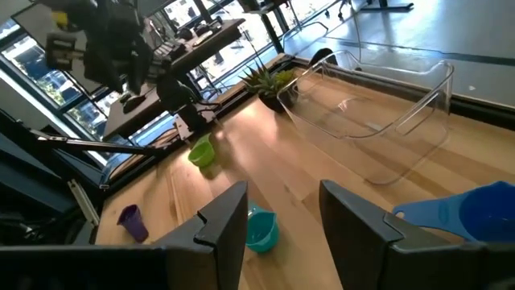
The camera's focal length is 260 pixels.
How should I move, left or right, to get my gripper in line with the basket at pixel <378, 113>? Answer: Right
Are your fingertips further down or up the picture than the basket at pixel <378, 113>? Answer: Down
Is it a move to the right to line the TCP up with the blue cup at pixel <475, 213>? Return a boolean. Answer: True
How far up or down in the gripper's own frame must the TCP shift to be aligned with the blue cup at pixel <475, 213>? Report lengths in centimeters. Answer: Down by 10.6 centimeters
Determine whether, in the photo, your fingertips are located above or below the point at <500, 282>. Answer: Above
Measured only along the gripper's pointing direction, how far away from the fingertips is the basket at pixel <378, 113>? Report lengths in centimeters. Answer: 38.9 centimeters
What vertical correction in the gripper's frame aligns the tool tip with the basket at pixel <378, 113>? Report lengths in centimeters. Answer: Down by 6.1 centimeters
